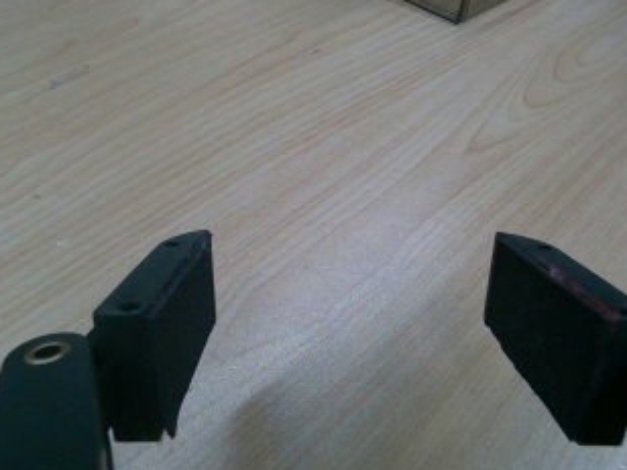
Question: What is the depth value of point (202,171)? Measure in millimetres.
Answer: Depth: 180 mm.

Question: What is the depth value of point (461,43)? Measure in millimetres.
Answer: Depth: 246 mm.

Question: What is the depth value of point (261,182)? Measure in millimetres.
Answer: Depth: 176 mm.

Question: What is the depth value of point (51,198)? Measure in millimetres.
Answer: Depth: 171 mm.

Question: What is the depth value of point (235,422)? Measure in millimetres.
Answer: Depth: 116 mm.

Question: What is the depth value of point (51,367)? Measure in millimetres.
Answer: Depth: 60 mm.

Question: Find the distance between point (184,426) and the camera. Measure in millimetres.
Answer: 115 mm or so.

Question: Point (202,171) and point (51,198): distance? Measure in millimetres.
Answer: Straight line: 59 mm.

